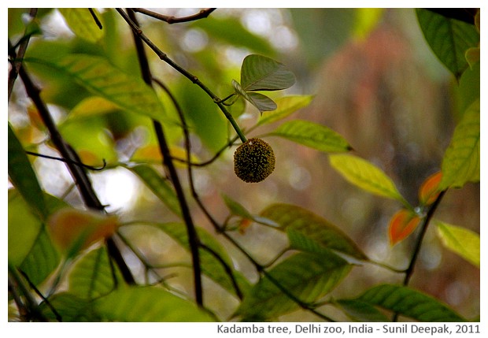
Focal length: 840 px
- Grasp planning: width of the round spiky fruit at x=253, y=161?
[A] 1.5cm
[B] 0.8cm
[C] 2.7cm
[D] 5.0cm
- C
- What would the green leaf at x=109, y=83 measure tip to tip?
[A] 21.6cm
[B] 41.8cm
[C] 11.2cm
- C
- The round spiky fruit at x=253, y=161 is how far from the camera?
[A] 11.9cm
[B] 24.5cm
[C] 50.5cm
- C
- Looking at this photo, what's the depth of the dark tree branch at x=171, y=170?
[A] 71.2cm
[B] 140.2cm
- A
